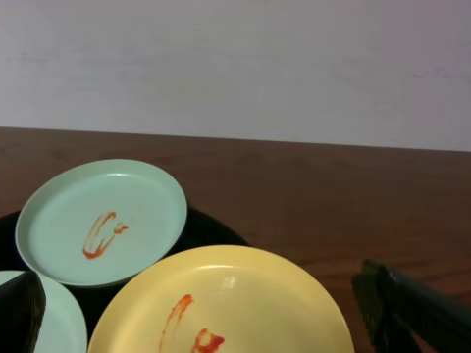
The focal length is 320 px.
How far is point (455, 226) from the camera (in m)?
0.391
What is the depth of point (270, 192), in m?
0.456
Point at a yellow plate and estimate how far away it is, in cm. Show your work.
Position in the image: (223, 299)
Edge pixels: (114, 299), (331, 299)
Size in pixels = 331 - 114 = 217 px
Actual size: about 17.8 cm
Distance from the camera = focal length * actual size / size in pixels = 320 * 17.8 / 217 = 26.2 cm
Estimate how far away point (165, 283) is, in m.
0.284
